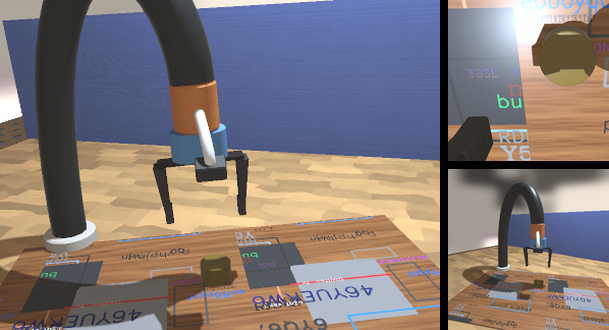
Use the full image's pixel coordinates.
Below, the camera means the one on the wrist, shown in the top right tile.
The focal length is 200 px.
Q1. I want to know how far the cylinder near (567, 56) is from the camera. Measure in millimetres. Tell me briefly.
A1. The cylinder near (567, 56) sits 156 millimeters from the camera.

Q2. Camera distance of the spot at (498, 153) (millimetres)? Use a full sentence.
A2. The image puts the spot at (498, 153) at a depth of 245 millimeters.

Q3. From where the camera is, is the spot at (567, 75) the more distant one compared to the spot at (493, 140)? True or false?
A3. False.

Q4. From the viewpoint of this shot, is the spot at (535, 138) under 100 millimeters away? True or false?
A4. False.

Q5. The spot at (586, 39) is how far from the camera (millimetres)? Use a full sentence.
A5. The range from the camera to the spot at (586, 39) is 148 millimeters.

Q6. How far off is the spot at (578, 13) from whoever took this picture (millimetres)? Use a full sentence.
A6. In camera coordinates, the spot at (578, 13) has a depth of 167 millimeters.

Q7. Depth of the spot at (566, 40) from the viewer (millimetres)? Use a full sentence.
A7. The distance between the camera and the spot at (566, 40) comes out to 151 millimeters.

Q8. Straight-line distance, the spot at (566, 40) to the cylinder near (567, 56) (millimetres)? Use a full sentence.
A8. The spot at (566, 40) and the cylinder near (567, 56) sit about 12 millimeters from each other.

